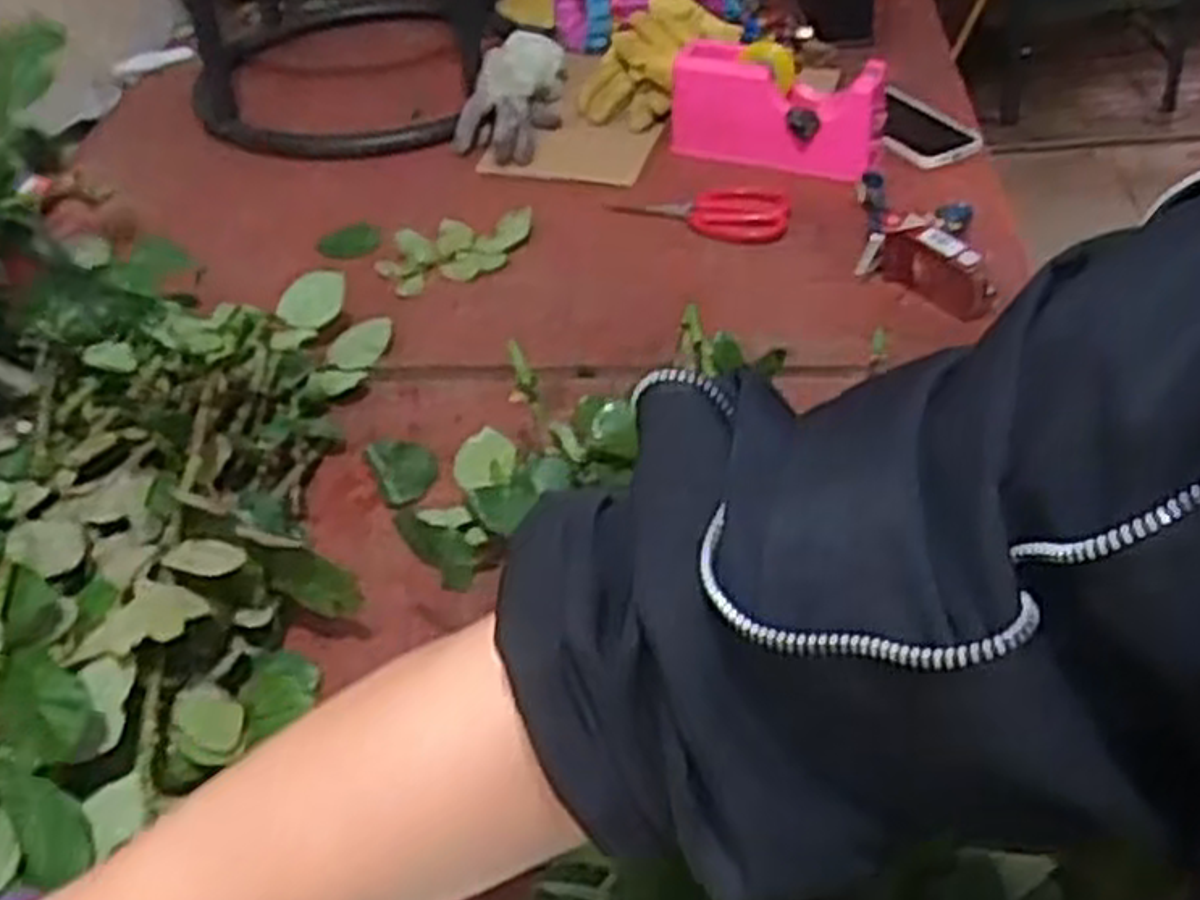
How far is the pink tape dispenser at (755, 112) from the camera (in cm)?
113.2
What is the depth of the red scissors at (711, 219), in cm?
108.8
